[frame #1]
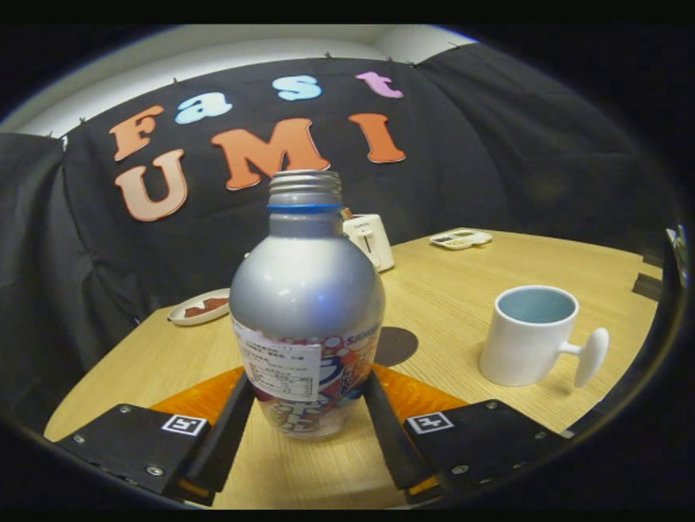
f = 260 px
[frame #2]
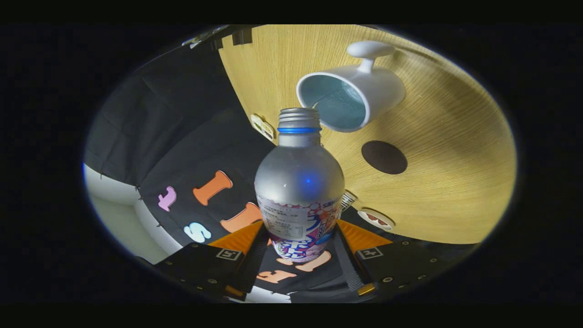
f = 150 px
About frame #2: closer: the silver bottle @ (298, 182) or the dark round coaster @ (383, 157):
the silver bottle
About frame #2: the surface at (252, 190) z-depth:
26 inches
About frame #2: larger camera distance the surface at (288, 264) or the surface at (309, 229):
the surface at (288, 264)
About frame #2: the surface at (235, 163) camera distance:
26 inches
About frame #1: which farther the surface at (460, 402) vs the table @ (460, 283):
the table @ (460, 283)
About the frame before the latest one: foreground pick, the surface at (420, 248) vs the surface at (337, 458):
the surface at (337, 458)
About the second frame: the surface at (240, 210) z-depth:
25 inches
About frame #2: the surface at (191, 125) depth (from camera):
24 inches
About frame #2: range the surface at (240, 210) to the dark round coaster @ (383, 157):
25 inches
